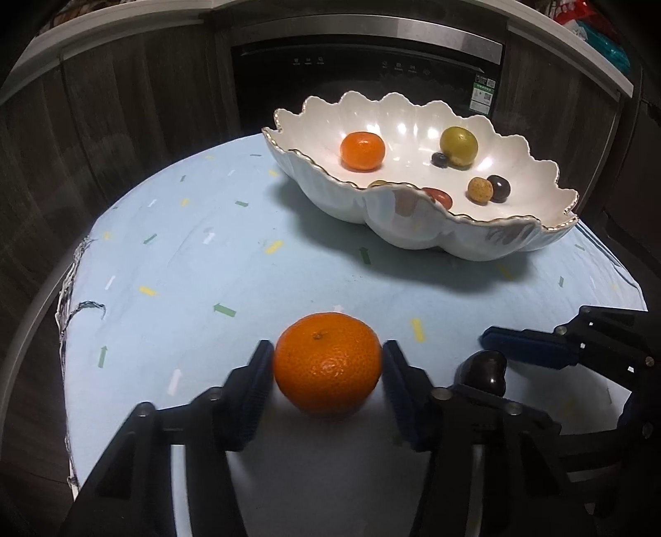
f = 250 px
What's the camera depth reading for the surface at (490, 240)?
[1] 11.0 cm
[2] 22.0 cm
[3] 5.5 cm

[1] 11.0 cm

how far away is the orange mandarin at (328, 364) from the black appliance at (372, 66)
[1] 54.3 cm
[2] 78.3 cm

[1] 54.3 cm

Could you estimate how far the orange mandarin at (328, 364) is from the camera?
[1] 23.7 cm
[2] 38.4 cm
[3] 9.0 cm
[4] 14.6 cm

[3] 9.0 cm

Order the black appliance at (372, 66) and the surface at (174, 248) by distance to the camera: which is closest?
[1] the black appliance at (372, 66)
[2] the surface at (174, 248)

[2] the surface at (174, 248)

How far is it from the surface at (395, 426) over to the surface at (237, 222)?
[1] 18.2 cm
[2] 37.2 cm

[1] 18.2 cm

I'd like the distance from the camera to the surface at (237, 222).
[1] 19.5 cm
[2] 37.5 cm

[1] 19.5 cm

does the surface at (459, 413) exceed 3 cm in distance from the camera
[1] Yes
[2] No

[1] Yes

Please tell me the depth of the surface at (395, 426) as seen from the camera.
[1] 10.4 cm
[2] 6.5 cm
[3] 4.0 cm

[1] 10.4 cm

